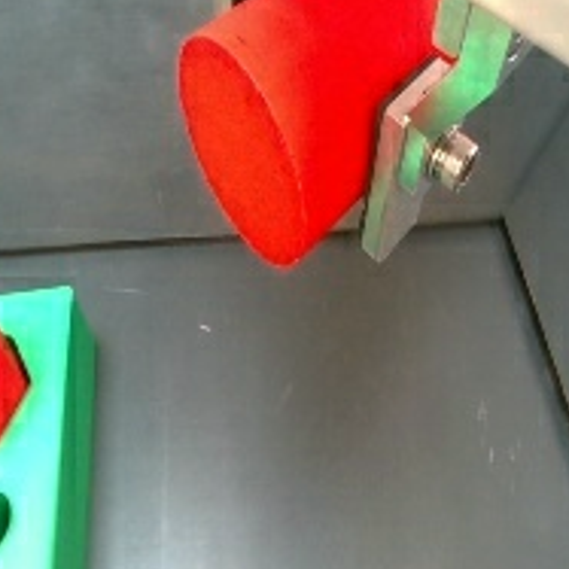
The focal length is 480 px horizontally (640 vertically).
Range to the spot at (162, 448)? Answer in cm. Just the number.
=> 28.4
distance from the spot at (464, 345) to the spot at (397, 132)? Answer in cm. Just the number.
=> 24.3
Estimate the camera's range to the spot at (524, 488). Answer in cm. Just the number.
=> 28.3
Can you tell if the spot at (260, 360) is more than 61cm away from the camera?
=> no
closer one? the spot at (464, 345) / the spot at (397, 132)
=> spot at (397, 132)
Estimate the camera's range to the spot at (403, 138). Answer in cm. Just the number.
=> 10.6
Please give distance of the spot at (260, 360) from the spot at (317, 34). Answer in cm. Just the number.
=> 21.5
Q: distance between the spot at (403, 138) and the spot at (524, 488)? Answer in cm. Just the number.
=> 24.1
